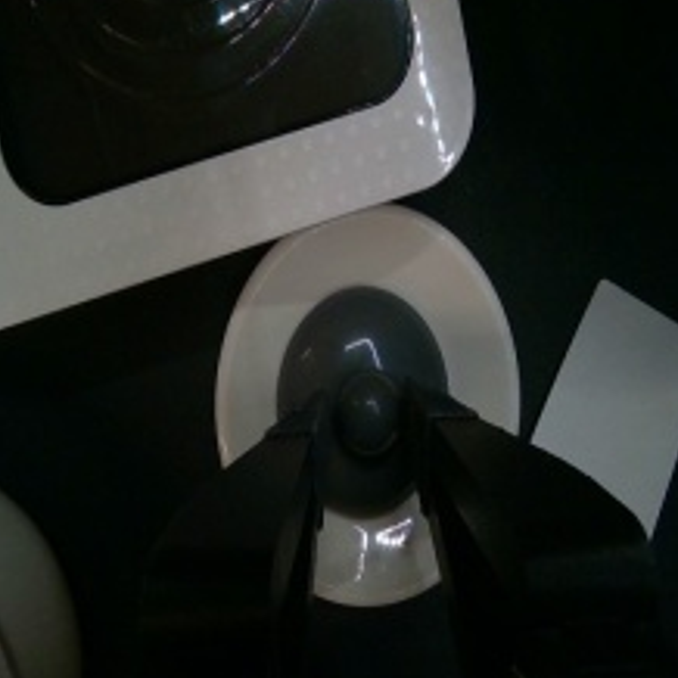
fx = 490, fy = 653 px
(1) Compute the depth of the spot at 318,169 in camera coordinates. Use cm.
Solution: about 13.4 cm
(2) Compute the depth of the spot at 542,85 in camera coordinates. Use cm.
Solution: about 16.9 cm
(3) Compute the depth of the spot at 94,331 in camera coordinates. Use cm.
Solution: about 16.2 cm
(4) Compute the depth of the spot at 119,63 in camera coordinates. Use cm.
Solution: about 13.6 cm
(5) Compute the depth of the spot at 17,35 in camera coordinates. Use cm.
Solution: about 13.4 cm
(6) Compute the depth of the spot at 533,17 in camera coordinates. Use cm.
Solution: about 16.9 cm
